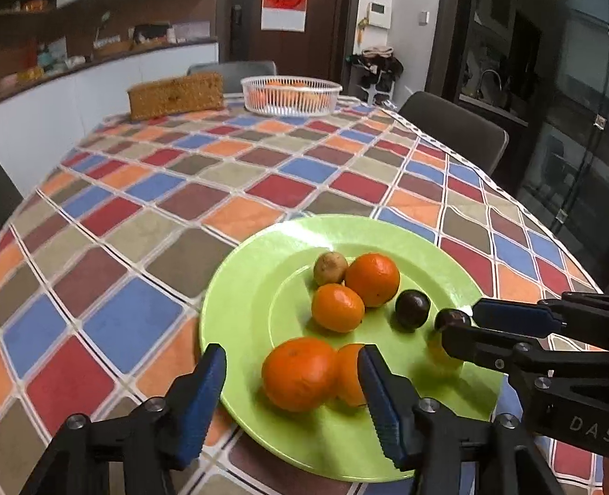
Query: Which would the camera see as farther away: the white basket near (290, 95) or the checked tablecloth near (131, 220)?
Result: white basket
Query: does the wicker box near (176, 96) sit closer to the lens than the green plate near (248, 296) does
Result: No
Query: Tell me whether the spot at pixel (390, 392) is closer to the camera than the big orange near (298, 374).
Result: Yes
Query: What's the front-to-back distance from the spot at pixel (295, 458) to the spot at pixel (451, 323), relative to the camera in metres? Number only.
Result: 0.064
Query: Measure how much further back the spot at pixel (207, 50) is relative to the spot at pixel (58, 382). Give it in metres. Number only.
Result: 1.207
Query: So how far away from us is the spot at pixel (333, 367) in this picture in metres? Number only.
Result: 0.132
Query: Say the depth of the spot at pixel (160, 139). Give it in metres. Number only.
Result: 0.485
